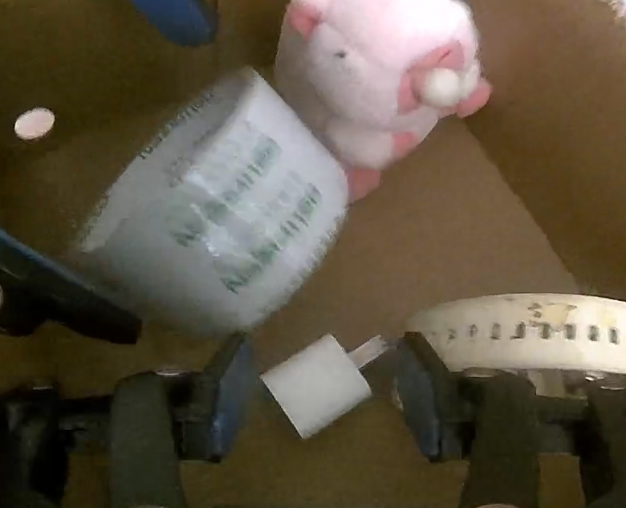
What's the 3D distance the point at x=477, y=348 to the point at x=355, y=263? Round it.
4 in
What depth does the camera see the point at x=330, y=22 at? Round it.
7 in
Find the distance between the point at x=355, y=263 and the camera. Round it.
9 in
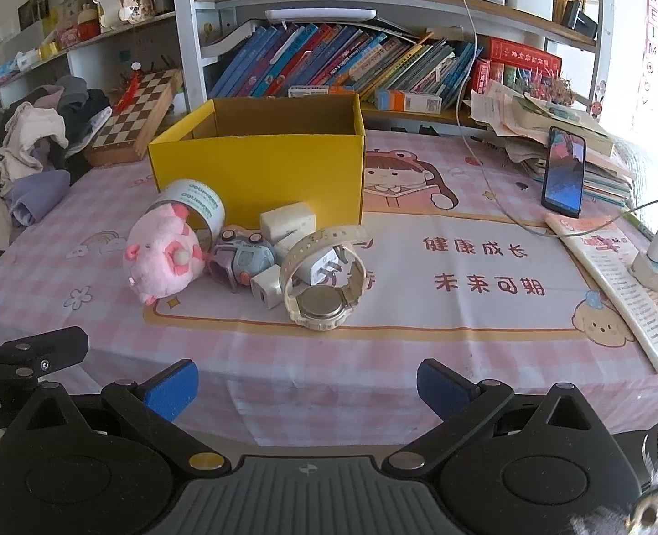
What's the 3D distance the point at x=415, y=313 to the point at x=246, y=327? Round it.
6 in
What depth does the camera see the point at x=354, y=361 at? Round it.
10 in
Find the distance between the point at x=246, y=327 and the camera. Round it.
11 in
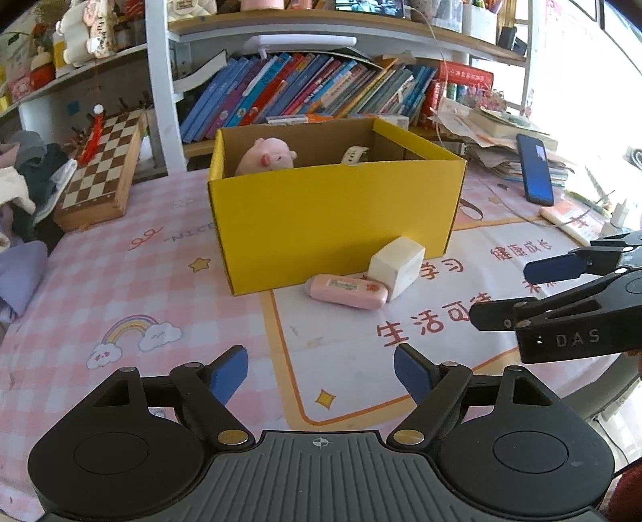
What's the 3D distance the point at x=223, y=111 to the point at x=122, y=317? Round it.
20 in
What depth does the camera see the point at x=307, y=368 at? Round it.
9 in
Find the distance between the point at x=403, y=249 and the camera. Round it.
11 in
